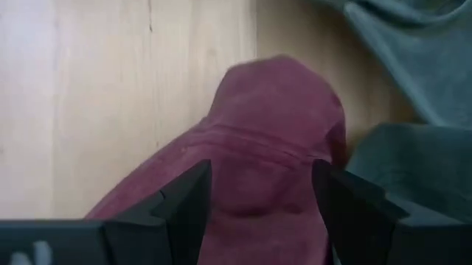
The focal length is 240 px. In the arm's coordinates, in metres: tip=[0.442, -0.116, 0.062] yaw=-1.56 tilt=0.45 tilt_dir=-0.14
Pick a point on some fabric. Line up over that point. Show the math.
Fabric: pixel (271, 128)
Spot straight below the gripper: (254, 171)
Error right in the image ≈ 0.008 m
Error up in the image ≈ 0.022 m
Image right, in the arm's axes = (cos(yaw), sin(yaw)) = (cos(-1.56), sin(-1.56)) = (0.011, -1.000)
Image up, in the arm's axes = (-sin(yaw), cos(yaw)) = (1.000, 0.011)
Move = error right × image right + error up × image up = 0.008 × (0.011, -1.000) + 0.022 × (1.000, 0.011) = (0.022, -0.008) m
Goal = tip + move = (0.442, -0.116) + (0.022, -0.008) = (0.464, -0.124) m
Length of the move = √(0.022² + (-0.008)²) = 0.023 m
Lined up to begin with (within 0.02 m)? 0.023 ≥ 0.02, so no
